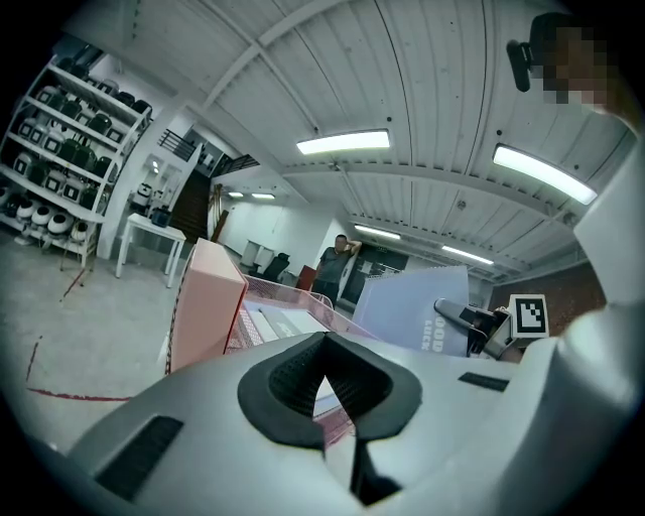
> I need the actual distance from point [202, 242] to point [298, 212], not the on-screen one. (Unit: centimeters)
415.4 centimeters or so.
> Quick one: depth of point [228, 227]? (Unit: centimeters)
545.9 centimeters, roughly.
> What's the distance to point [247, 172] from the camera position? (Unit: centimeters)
About 397.3 centimeters.
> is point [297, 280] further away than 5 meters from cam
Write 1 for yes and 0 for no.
0
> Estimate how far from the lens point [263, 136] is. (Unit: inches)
The camera is 88.6 inches from point [263, 136].
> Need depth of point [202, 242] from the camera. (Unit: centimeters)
Roughly 24.8 centimeters from the viewpoint.
